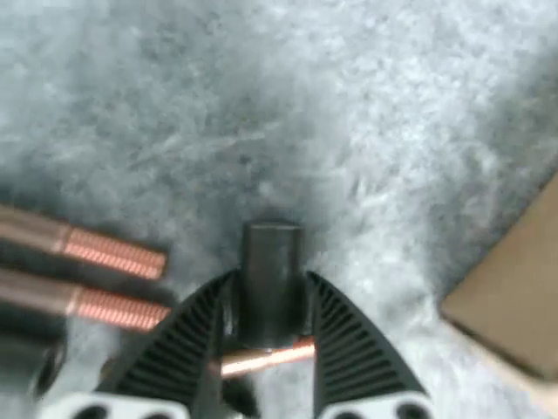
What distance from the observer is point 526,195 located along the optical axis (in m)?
0.14

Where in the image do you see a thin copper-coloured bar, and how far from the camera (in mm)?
(266,358), 130 mm

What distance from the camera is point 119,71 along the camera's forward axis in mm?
127

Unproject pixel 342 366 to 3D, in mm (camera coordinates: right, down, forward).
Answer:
(12, 34, 87)

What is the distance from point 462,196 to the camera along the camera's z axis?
0.451ft

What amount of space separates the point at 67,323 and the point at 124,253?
1.24 inches

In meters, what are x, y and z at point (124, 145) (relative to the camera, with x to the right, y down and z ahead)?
(-0.054, -0.021, 0.129)

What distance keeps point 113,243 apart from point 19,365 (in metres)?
0.04

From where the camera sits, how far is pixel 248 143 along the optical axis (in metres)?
0.13

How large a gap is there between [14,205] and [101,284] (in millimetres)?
37

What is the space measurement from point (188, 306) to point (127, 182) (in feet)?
0.17

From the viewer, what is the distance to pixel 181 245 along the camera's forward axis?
13.1 cm

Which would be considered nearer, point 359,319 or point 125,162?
point 359,319

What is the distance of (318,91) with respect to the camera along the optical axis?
132 millimetres

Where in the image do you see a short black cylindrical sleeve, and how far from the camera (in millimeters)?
[271,253], 114 millimeters

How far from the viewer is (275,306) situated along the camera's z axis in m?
0.12

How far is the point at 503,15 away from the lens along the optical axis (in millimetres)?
134

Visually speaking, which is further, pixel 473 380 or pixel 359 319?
pixel 473 380
